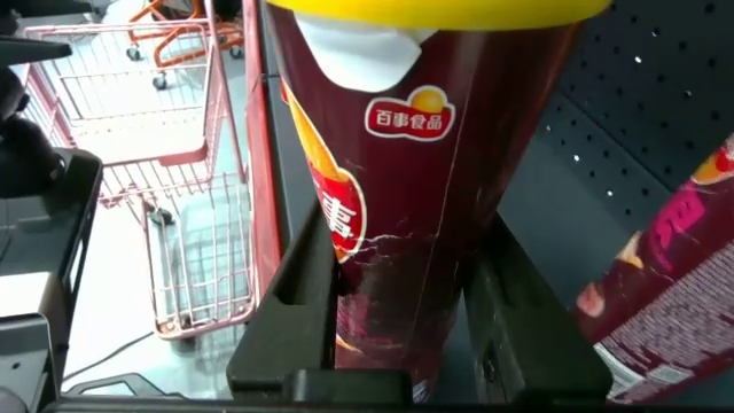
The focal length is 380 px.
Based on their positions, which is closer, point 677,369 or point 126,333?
point 677,369

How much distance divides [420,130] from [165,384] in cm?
124.4

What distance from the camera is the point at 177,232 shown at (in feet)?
4.36

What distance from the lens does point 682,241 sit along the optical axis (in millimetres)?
157

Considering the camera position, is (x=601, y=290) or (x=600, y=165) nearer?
(x=601, y=290)

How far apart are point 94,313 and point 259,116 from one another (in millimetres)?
1154

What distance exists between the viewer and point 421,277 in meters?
0.09

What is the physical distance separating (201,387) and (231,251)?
1.376 ft

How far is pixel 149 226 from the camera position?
1329mm

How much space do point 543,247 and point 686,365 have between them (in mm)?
139

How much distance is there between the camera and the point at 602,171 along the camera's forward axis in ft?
1.17

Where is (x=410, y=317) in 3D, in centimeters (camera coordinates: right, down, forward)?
(1.1, 3.0, 10.5)

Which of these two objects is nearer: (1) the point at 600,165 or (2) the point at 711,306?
(2) the point at 711,306

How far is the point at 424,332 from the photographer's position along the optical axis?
114 mm

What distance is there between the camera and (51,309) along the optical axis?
1.313 ft

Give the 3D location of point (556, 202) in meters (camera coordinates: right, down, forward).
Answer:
(0.174, -0.006, 0.349)

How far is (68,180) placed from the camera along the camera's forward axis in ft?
1.63

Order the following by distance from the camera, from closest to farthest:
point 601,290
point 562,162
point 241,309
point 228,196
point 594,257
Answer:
point 601,290
point 594,257
point 562,162
point 241,309
point 228,196

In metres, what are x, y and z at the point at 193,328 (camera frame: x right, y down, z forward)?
(-0.492, 0.336, 1.050)

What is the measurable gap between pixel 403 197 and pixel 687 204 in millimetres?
151

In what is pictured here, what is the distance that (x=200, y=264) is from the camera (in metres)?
1.25

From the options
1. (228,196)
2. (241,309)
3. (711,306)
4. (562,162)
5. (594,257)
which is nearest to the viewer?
(711,306)

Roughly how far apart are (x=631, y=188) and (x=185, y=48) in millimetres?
2359
